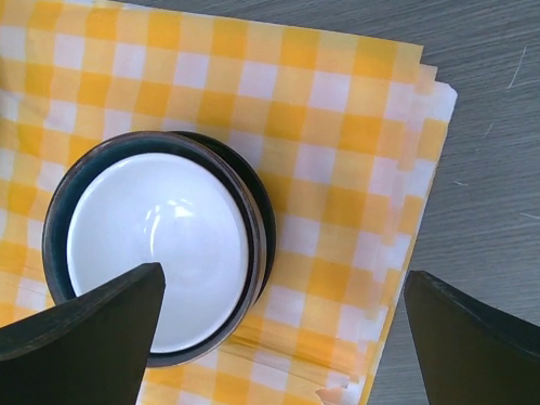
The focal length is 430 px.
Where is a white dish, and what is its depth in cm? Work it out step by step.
Position in the image: (154, 207)
Endpoints: (85, 189), (236, 304)
Apparent size = √((236 - 85)² + (304 - 189)²) = 190 px
Actual size ≈ 11.5 cm
Distance = focal length × actual size / apparent size = 430 × 11.5 / 190 = 26.0 cm
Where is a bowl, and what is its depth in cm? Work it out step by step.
Position in the image: (173, 198)
Endpoints: (66, 174), (255, 300)
Apparent size = √((255 - 66)² + (300 - 174)²) = 227 px
Actual size ≈ 13.7 cm
Distance = focal length × actual size / apparent size = 430 × 13.7 / 227 = 26.0 cm
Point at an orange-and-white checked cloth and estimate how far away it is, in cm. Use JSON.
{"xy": [337, 117], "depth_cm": 28.9}
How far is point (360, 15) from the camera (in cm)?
28.6
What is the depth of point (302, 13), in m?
0.29
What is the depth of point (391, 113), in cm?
28.2
